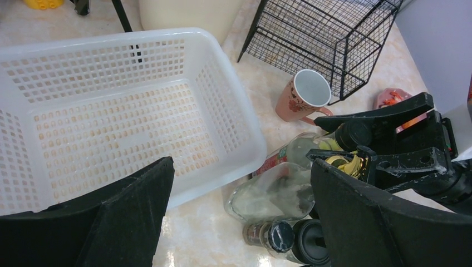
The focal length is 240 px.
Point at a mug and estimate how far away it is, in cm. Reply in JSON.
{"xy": [315, 89], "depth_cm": 47.7}
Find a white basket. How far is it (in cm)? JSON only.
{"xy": [118, 100], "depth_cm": 42.3}
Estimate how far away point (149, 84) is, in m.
0.448
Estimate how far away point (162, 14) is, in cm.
42.1
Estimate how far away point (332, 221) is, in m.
0.113
